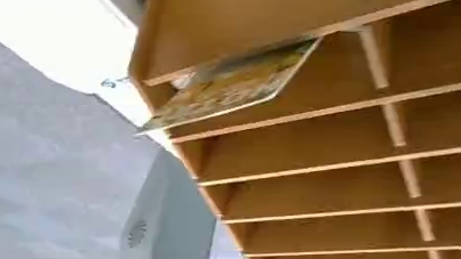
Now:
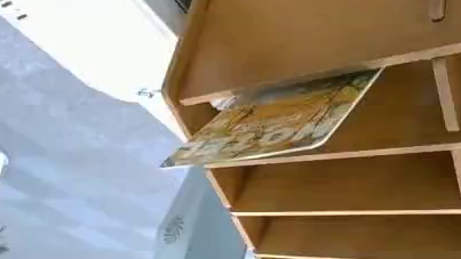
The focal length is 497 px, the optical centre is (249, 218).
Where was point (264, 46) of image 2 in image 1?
[217, 27]
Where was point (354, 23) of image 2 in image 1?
[292, 1]
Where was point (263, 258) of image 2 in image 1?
[231, 224]
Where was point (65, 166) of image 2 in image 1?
[20, 179]
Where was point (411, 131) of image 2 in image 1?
[346, 93]
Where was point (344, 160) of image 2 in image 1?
[293, 124]
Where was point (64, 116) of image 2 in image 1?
[15, 129]
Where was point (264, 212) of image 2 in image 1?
[229, 179]
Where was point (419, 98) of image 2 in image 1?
[353, 63]
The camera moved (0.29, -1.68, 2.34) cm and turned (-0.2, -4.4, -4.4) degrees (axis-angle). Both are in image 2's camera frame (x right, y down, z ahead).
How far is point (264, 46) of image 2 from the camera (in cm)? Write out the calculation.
Match in image 1: (217, 27)
Lens distortion: small
Without the rotation = (217, 27) rotated by (0.2, 4.4, 4.4) degrees = (270, 25)
Parallax in y = 25 − 46 = -21 px
Pixels from centre = 25 − 218 = -193 px
Depth = (focal length × move down − pixels from centre × move ahead) ÷ parallax = (497 × (-1.68) − (-193) × 2.34) ÷ (-21) = (-834.96 − (-451.62)) ÷ (-21) = -383.34 ÷ (-21) = 18.3 cm
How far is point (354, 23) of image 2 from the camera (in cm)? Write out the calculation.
Match in image 1: (292, 1)
Lens distortion: small
Without the rotation = (292, 1) rotated by (0.2, 4.4, 4.4) degrees = (348, 2)
Parallax in y = 2 − 23 = -21 px
Pixels from centre = 2 − 218 = -216 px
Depth = (focal length × move down − pixels from centre × move ahead) ÷ parallax = (497 × (-1.68) − (-216) × 2.34) ÷ (-21) = (-834.96 − (-505.44)) ÷ (-21) = -329.52 ÷ (-21) = 15.7 cm
